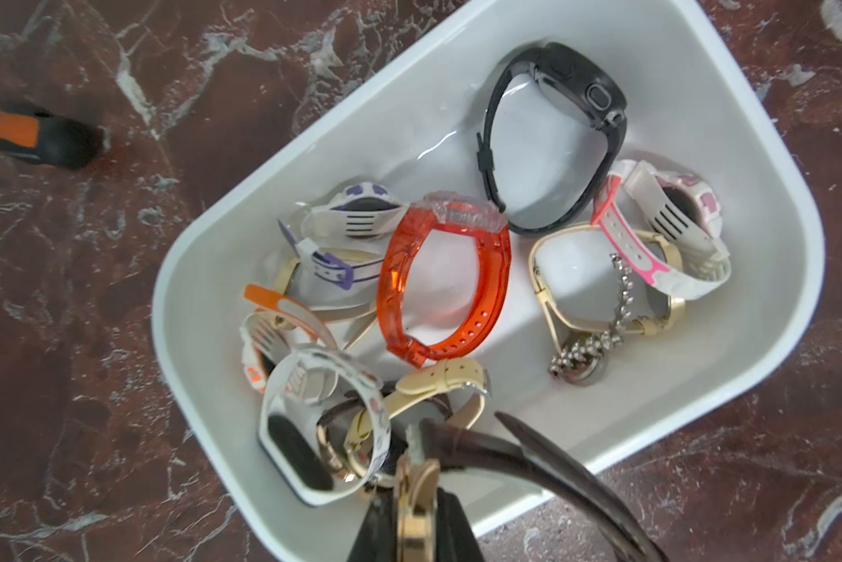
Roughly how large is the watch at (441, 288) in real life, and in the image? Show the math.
Physical size ≈ 7.3 cm
Endpoints: (426, 361), (462, 195)
Size in the image = √((462 − 426)² + (361 − 195)²) = 170 px
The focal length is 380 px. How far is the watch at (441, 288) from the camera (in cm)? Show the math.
Distance from the camera = focal length × physical size ÷ size in the image = 380 × 7.3 ÷ 170 = 16.3 cm
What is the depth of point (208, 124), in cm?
22.4
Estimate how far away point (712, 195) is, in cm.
15.5
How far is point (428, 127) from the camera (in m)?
0.194
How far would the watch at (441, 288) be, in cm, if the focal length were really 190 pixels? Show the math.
Distance from the camera = focal length × physical size ÷ size in the image = 190 × 7.3 ÷ 170 = 8.2 cm
